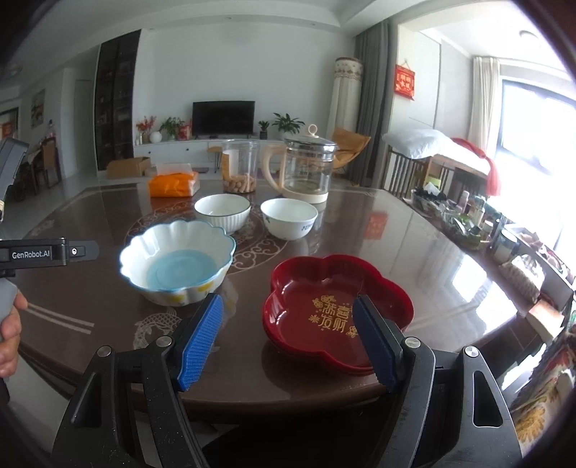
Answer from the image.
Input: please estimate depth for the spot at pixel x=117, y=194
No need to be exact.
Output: 59 centimetres
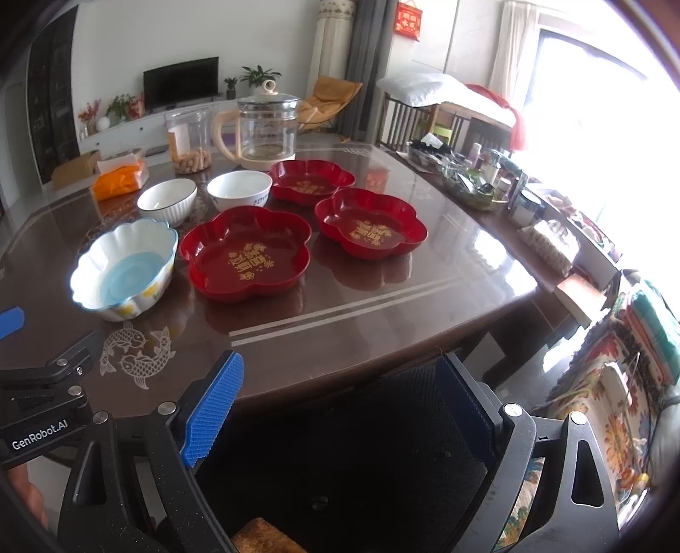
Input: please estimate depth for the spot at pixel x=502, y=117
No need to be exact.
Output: 174 centimetres
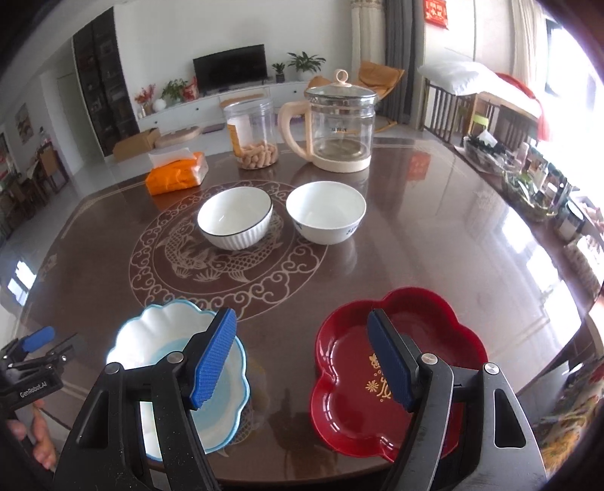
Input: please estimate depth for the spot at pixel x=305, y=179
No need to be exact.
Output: 47 centimetres
